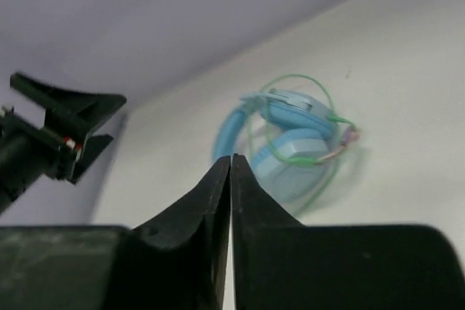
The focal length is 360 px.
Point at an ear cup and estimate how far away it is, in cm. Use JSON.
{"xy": [283, 115], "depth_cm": 50.2}
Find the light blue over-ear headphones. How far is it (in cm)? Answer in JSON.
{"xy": [290, 167], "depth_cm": 44.0}
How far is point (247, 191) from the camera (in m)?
0.102
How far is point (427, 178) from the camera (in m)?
0.407
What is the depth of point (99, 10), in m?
0.769
